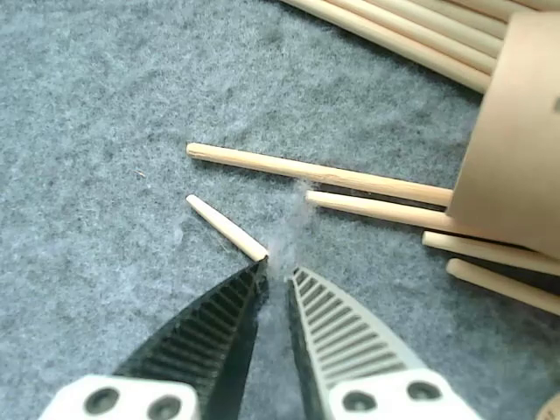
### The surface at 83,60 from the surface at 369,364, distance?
161 millimeters

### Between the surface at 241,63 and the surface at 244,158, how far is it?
39 millimeters

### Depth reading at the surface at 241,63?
152 millimeters

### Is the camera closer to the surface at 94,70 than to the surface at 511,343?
no

